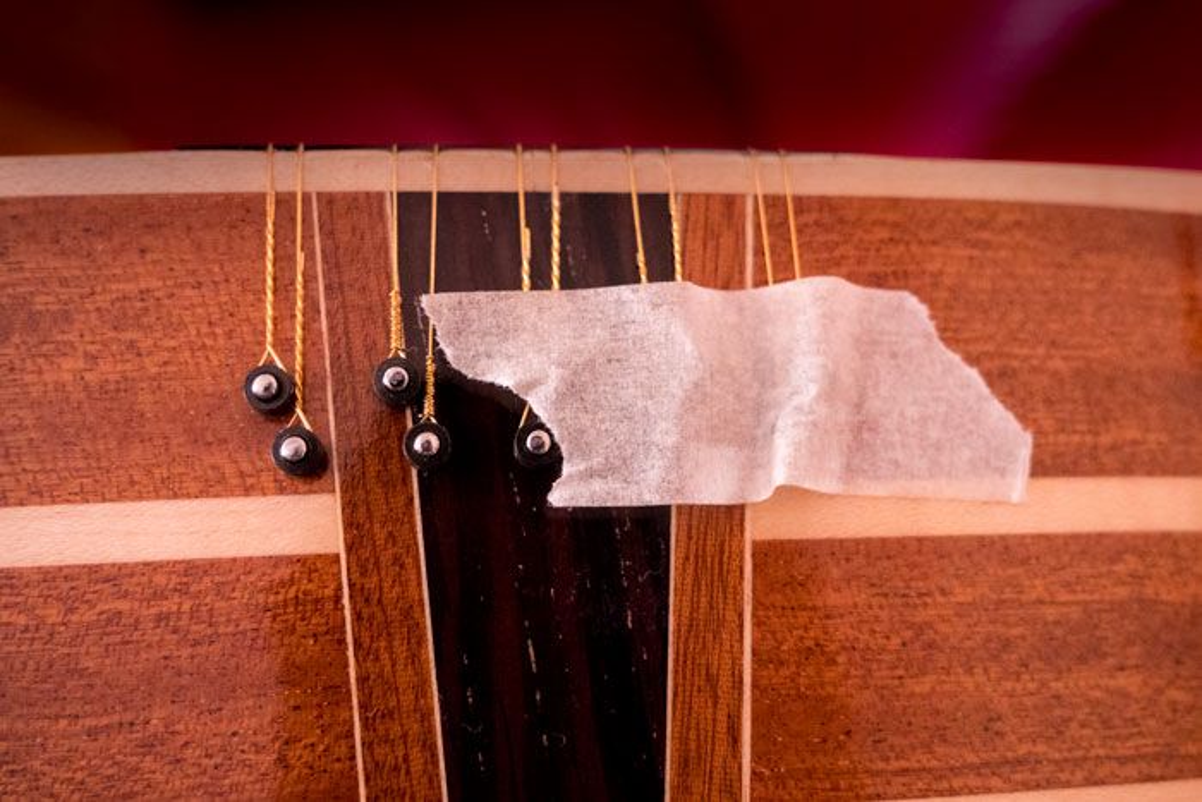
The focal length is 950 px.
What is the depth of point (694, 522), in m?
0.119
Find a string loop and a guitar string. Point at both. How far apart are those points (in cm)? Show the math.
String loop: pixel (431, 289), depth ≈ 11.8 cm
Guitar string: pixel (299, 294), depth ≈ 11.7 cm
Difference in the image plane ≈ 1.6 cm
Depth difference = 11.8 - 11.7 = 0.1 cm
Straight-line distance = √(difference in the image plane² + depth difference²) = √(1.6² + 0.1²) = 1.6 cm
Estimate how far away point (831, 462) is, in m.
0.119
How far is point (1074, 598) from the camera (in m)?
0.127
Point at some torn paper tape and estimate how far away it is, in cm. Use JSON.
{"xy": [742, 390], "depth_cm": 11.9}
